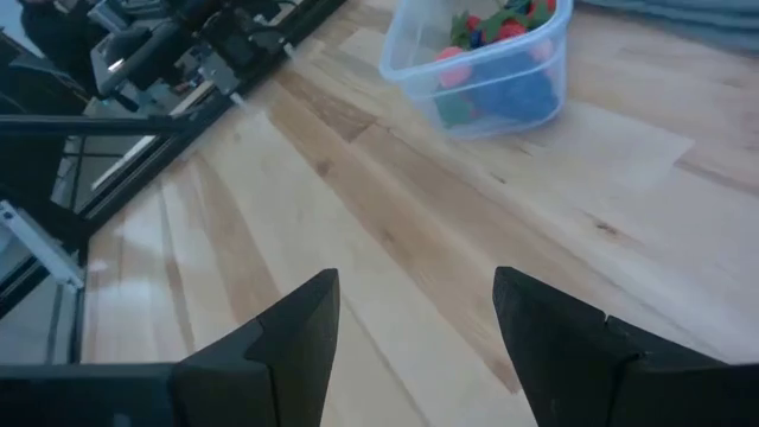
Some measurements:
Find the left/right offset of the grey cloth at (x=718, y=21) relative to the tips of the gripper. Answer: right 20.5 centimeters
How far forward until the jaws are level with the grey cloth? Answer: 18.0 centimeters
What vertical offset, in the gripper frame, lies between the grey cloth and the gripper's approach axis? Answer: up 8.6 centimeters
